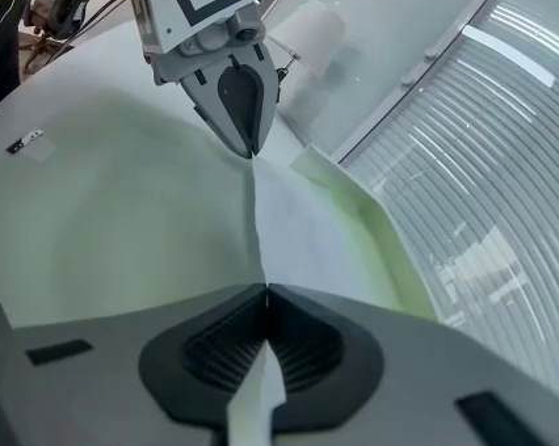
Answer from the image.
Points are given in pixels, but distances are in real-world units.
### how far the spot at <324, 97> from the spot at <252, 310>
58.2 cm.

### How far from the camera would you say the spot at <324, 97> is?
49.2 cm.

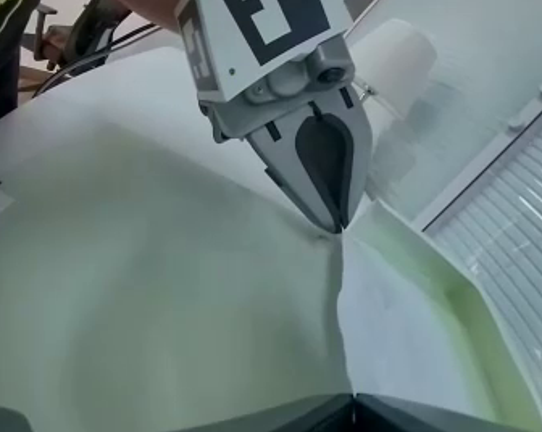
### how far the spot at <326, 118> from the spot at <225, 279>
13.8 cm.

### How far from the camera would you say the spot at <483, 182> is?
30.0 cm.

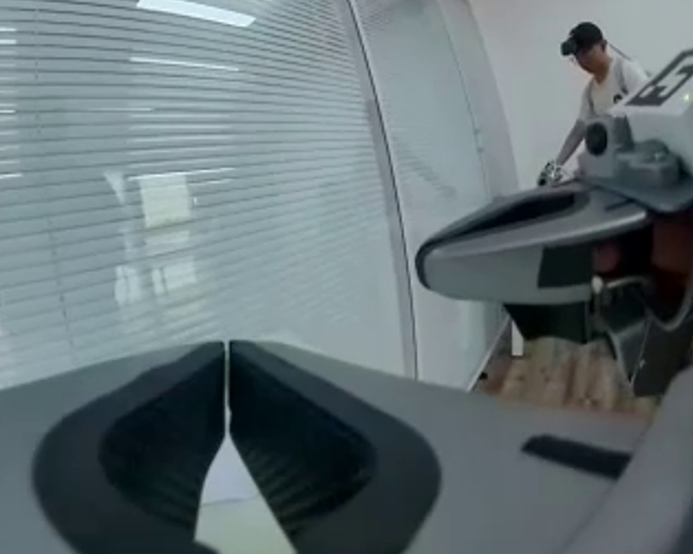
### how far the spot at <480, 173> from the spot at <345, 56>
107.4 cm.

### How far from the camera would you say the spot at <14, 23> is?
19.1 cm.

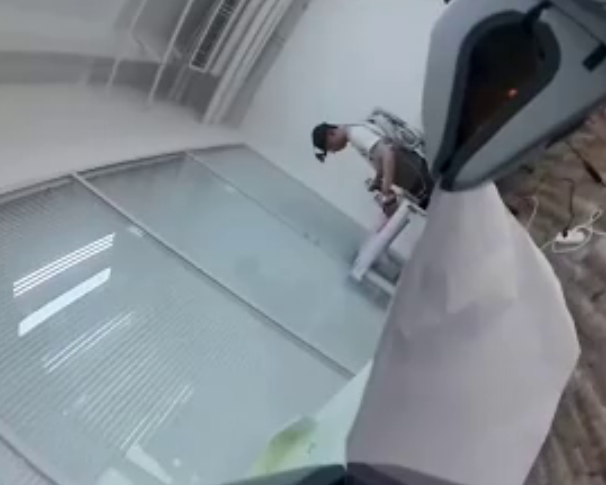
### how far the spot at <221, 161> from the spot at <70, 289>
176.3 cm.

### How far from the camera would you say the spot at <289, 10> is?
292.1 cm.

